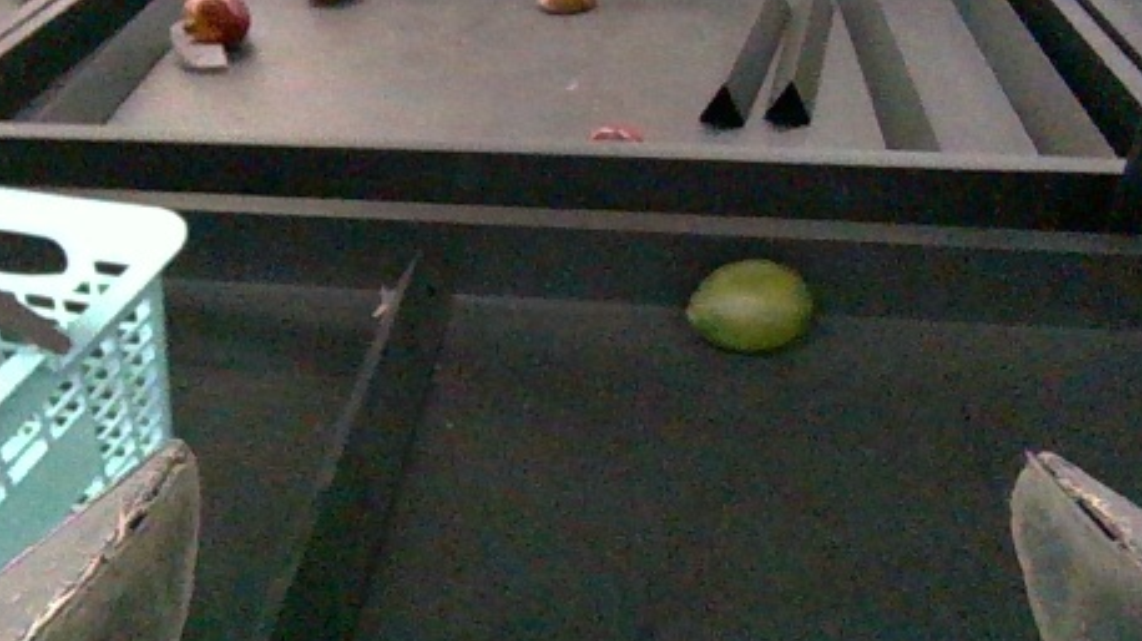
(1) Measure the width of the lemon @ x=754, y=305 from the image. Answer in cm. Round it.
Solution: Maybe 9cm.
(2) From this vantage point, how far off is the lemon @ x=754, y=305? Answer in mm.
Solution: Roughly 740mm from the viewpoint.
